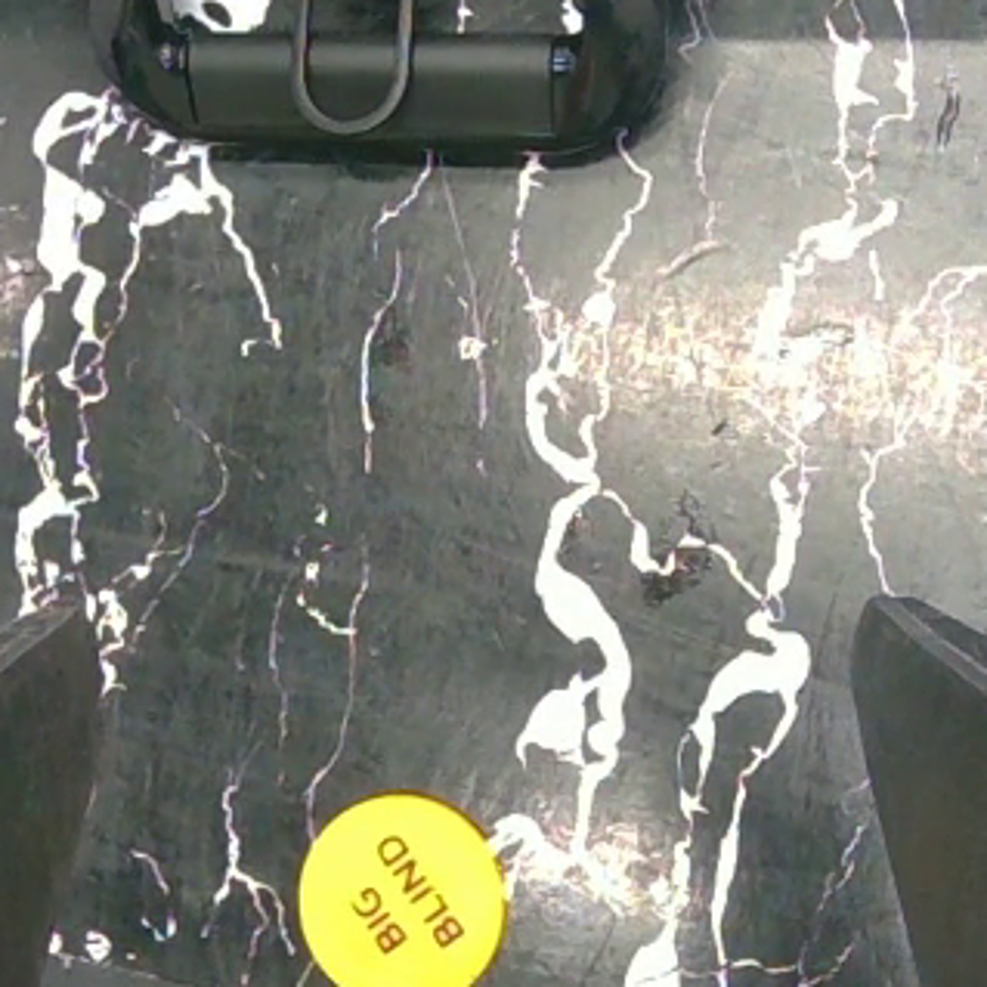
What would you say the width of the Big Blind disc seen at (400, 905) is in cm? About 5.0 centimeters.
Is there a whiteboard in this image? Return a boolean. False
